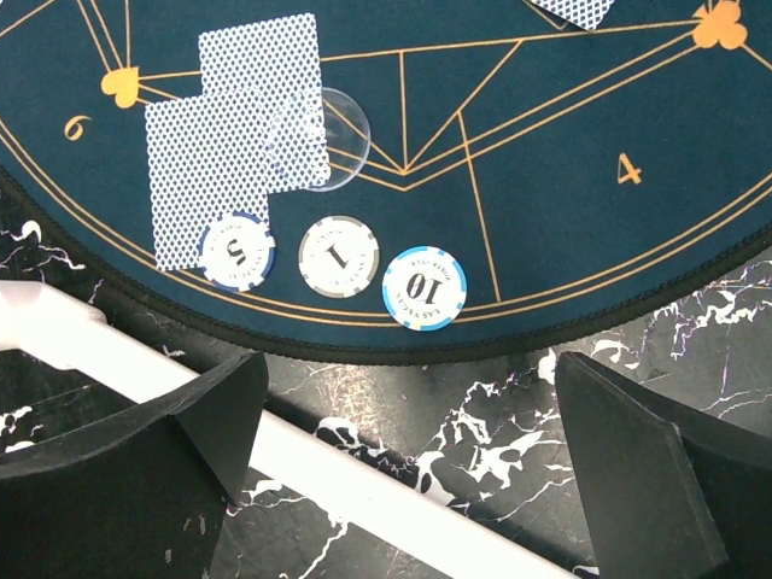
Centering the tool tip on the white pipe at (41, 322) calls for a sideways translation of 0.176 m to the left.
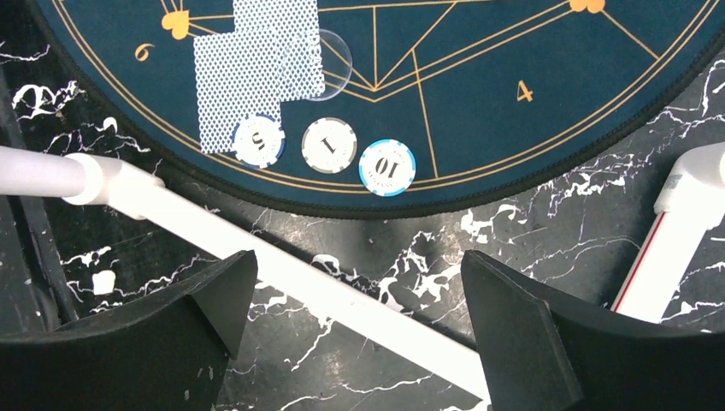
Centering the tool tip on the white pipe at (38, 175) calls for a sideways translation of 0.178 m to the left.
